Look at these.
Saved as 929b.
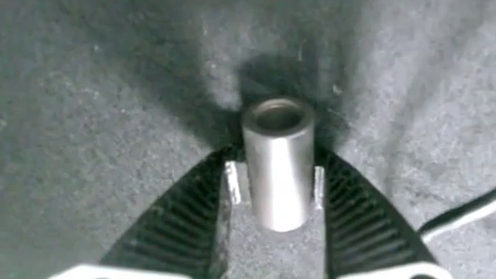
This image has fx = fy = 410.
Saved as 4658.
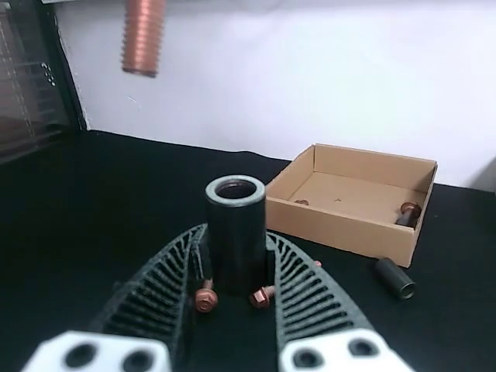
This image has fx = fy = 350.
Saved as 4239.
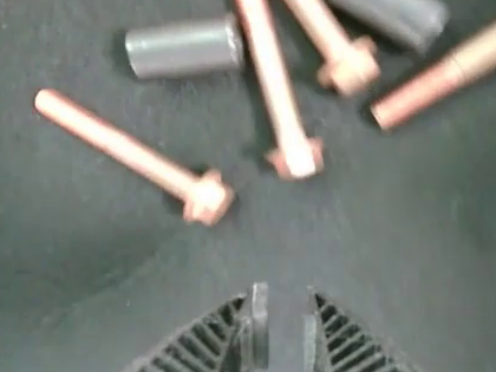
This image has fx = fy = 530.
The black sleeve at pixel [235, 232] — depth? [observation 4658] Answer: Approximately 11.0 centimeters
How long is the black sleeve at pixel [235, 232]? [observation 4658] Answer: Approximately 4.2 centimeters
